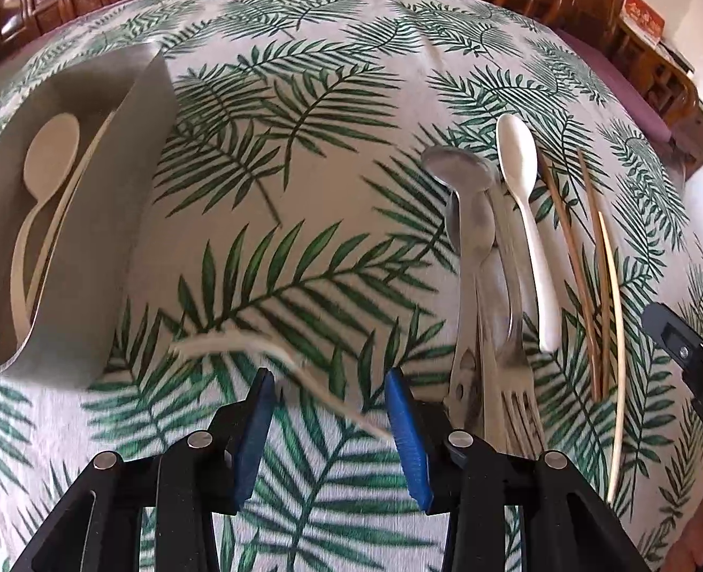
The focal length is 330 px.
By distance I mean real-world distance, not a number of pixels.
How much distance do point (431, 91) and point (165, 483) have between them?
10.75 inches

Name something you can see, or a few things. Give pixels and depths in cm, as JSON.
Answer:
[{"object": "grey tray", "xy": [116, 198], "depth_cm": 11.8}, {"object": "blurred cream plastic fork", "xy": [246, 344], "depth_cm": 13.0}]

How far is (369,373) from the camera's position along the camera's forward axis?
13.1 cm

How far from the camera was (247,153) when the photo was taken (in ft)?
0.558

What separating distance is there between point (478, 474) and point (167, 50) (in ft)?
1.222

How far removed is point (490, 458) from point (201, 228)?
15.2cm

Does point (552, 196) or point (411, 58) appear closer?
point (552, 196)

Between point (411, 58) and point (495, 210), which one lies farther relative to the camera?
point (411, 58)

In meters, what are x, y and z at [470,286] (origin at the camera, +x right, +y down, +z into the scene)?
(0.058, 0.000, 0.152)

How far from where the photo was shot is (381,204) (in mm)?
165

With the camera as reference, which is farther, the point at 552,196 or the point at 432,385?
the point at 552,196

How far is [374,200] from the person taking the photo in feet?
0.544

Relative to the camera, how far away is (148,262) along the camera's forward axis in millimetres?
138

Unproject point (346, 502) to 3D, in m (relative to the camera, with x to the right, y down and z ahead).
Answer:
(-0.001, 0.085, 0.109)

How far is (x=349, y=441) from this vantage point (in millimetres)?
120

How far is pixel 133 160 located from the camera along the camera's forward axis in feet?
0.429

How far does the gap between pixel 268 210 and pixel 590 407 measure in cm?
20.1

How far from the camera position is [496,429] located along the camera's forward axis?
12.6 centimetres
